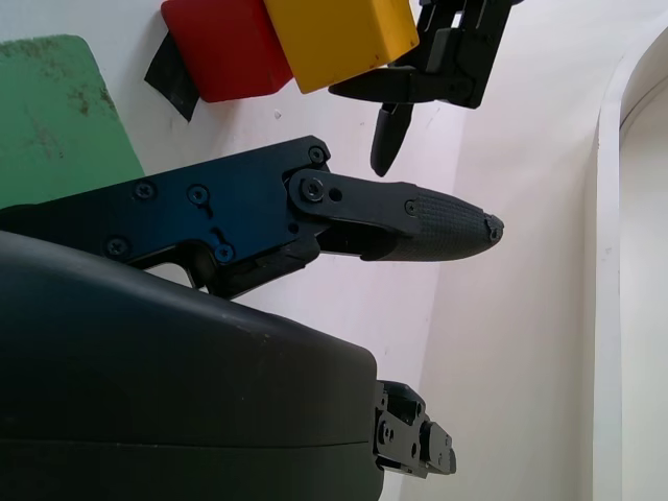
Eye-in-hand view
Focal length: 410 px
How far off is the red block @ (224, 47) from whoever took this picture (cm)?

18.1

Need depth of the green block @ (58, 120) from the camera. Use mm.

104

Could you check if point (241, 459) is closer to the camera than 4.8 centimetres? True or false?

False

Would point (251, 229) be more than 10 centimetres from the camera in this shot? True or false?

False

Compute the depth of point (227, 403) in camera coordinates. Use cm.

6.3

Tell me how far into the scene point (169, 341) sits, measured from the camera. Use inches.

2.3

